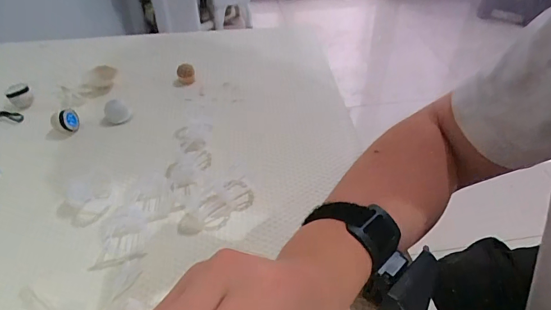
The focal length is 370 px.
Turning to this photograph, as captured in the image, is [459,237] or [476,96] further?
[459,237]

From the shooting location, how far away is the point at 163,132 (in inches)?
17.68

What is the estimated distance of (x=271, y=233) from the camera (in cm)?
34.9

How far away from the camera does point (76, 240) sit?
0.347 metres

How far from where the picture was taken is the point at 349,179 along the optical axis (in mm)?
333

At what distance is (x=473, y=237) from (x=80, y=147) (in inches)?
20.77

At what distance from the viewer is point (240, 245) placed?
0.344 m

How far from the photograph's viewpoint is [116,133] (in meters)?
0.440

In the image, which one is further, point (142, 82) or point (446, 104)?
point (142, 82)

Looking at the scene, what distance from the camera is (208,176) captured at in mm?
397

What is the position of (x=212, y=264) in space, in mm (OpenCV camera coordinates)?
(-31, 54, 183)

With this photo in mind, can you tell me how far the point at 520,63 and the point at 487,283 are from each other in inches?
10.62

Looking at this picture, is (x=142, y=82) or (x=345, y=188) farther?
(x=142, y=82)

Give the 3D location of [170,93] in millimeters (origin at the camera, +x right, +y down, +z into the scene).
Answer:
(-142, -83, 508)

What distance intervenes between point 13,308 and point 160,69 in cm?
36.8

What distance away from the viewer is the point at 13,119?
1.562ft

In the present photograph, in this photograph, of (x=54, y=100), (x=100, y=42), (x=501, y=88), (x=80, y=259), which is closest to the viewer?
(x=501, y=88)

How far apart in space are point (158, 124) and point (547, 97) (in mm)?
397

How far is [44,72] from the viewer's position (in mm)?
549

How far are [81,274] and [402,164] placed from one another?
0.297 metres

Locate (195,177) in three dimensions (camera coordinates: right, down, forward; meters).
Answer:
(-0.085, 0.024, 0.396)

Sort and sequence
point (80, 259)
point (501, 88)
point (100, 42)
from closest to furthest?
point (501, 88)
point (80, 259)
point (100, 42)
